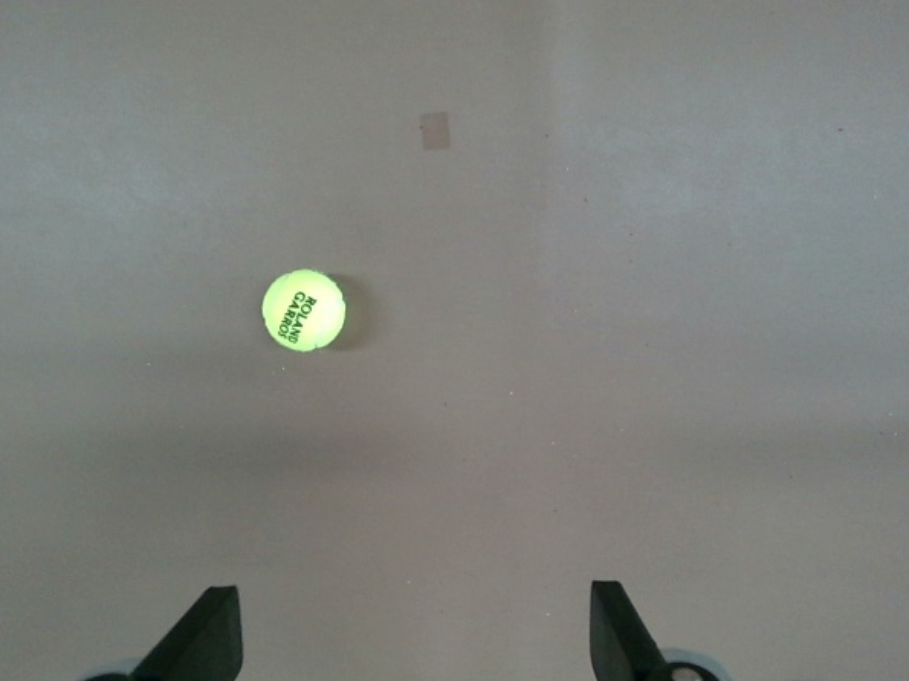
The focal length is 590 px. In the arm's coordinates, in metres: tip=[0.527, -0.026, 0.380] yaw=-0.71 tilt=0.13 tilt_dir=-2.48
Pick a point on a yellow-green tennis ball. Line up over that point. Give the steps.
Yellow-green tennis ball: pixel (304, 312)
Going straight down, the gripper lands at: (456, 350)
Gap right in the image ≈ -0.120 m
Gap up in the image ≈ 0.045 m
Image right, in the arm's axes = (cos(yaw), sin(yaw)) = (cos(-0.71), sin(-0.71)) = (0.758, -0.652)
Image up, in the arm's axes = (-sin(yaw), cos(yaw)) = (0.652, 0.758)
Move = gap right · image right + gap up · image up = -0.120 · (0.758, -0.652) + 0.045 · (0.652, 0.758) = (-0.062, 0.112) m
Goal = tip + move = (0.527, -0.026) + (-0.062, 0.112) = (0.465, 0.086) m
Distance to move = √((-0.062)² + 0.112²) = 0.128 m
Already lined up (within 0.02 m)? 0.128 ≥ 0.02, so no
